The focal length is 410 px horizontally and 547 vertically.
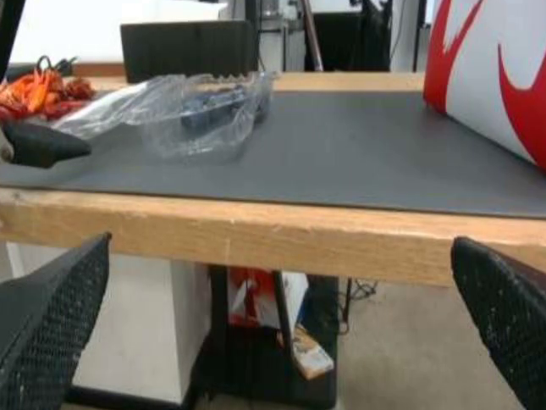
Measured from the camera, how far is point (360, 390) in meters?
1.268

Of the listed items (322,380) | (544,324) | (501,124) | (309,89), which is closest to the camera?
(544,324)

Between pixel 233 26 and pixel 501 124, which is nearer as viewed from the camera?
pixel 501 124

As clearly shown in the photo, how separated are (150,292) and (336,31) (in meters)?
2.026

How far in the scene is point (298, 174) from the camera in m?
0.279

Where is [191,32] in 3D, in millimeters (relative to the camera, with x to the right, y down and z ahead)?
(-142, -222, 707)

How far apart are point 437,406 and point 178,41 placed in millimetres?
1055

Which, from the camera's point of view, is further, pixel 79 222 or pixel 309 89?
pixel 309 89

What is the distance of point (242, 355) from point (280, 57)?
104.7 centimetres

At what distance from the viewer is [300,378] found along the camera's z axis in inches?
47.22

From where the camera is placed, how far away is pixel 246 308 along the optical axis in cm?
132.8

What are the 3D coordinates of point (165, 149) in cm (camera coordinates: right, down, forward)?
(-8.4, -3.2, 31.4)

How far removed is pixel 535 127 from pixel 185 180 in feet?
0.756

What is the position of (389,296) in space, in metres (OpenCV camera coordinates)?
(0.470, 0.280, 1.688)

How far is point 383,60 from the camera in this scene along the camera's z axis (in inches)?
72.97

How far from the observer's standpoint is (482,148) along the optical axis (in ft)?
1.090

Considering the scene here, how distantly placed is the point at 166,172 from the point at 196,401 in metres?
1.060

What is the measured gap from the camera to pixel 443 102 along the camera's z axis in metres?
0.435

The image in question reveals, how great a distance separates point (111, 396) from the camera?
3.844 feet

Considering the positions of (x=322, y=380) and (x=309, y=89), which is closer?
(x=309, y=89)

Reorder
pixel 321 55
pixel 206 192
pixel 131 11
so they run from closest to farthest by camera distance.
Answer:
pixel 206 192 < pixel 131 11 < pixel 321 55

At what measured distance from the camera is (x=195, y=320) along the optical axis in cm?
123.9

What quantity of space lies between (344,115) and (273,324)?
3.117 feet
